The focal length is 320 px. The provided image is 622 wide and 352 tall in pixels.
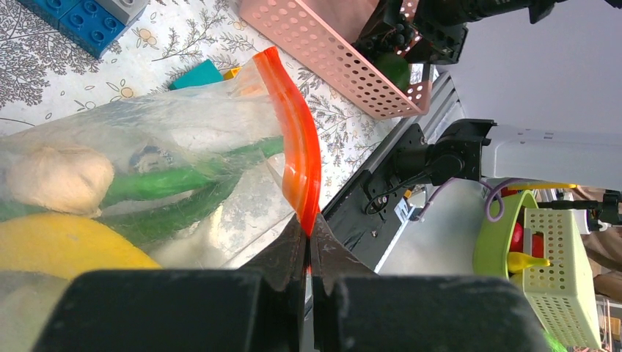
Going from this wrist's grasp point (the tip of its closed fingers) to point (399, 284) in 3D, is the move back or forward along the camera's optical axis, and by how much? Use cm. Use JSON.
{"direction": "back", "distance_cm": 11.6}

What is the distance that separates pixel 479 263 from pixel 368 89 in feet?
1.584

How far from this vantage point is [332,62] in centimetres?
39.6

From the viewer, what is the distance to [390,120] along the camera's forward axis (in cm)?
54.3

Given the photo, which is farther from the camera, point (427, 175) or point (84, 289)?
point (427, 175)

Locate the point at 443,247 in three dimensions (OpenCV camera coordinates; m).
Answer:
(0.259, 0.135, 0.621)

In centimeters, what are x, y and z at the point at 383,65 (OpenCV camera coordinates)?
(10.6, -17.0, 47.1)

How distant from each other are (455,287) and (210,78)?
0.330 metres

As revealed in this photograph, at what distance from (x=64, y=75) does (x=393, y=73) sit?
39.7cm

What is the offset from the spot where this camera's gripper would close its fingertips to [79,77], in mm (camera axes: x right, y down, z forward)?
(-190, -103, 107)

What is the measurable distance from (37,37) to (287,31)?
22.4 cm

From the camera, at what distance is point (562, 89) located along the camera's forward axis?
608 millimetres

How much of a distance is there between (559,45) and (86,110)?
2.410 feet

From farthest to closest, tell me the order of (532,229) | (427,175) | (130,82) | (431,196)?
(532,229) > (431,196) > (427,175) > (130,82)

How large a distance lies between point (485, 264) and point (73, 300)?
0.761 m

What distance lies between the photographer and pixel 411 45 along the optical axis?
506 mm

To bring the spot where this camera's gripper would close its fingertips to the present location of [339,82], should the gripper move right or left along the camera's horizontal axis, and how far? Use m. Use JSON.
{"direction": "right", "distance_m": 0.040}

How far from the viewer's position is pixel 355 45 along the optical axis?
0.473 metres

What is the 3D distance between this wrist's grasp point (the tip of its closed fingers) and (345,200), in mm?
303

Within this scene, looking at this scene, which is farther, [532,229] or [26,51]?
[532,229]

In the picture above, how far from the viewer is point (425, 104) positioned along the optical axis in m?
0.463

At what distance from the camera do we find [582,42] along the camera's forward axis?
550mm

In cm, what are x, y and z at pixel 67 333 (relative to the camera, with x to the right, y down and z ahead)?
(-2.3, 1.5, 3.0)

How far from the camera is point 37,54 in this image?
9.46 inches

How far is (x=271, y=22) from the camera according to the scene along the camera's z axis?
35.0 centimetres

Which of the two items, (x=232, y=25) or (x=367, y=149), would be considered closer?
(x=232, y=25)

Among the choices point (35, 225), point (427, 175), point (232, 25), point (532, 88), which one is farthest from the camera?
point (532, 88)
